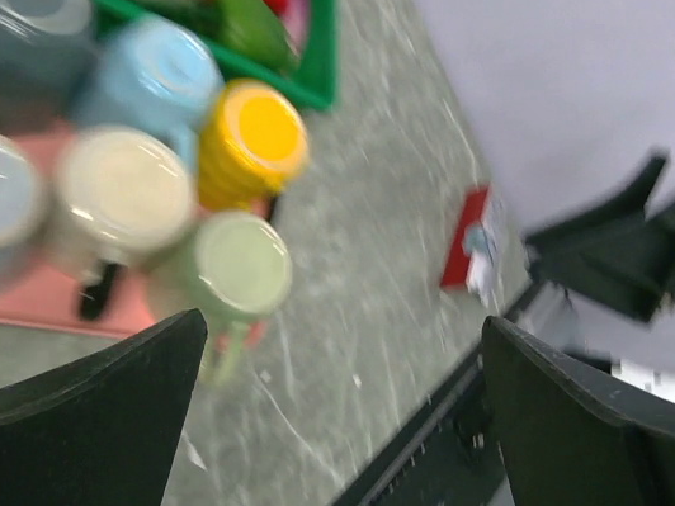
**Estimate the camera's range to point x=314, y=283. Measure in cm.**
50.1 cm.

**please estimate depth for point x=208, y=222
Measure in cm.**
34.5 cm.

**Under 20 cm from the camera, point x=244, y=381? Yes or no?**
No.

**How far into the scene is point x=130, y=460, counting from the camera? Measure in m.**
0.105 m.

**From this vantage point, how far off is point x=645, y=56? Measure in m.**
0.637 m.

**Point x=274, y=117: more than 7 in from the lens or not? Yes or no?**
Yes.

